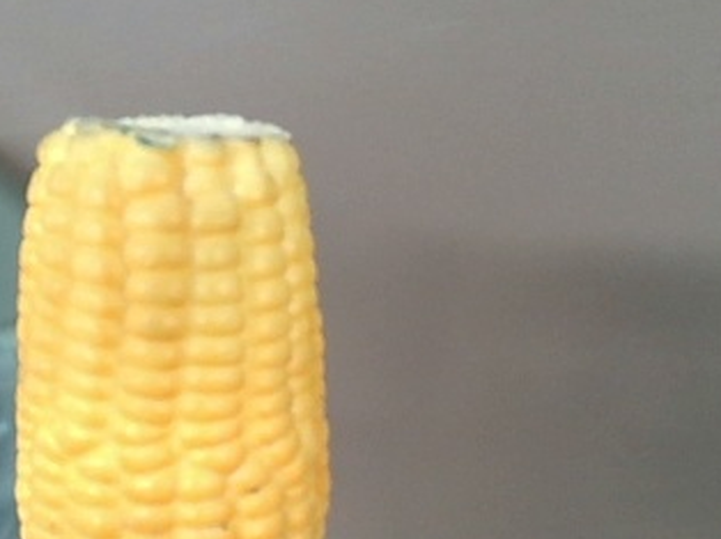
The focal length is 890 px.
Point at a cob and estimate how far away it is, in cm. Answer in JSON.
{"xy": [173, 423], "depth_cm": 11.3}
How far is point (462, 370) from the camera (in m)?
0.437
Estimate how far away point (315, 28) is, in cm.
40.6
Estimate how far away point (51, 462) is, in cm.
11.9
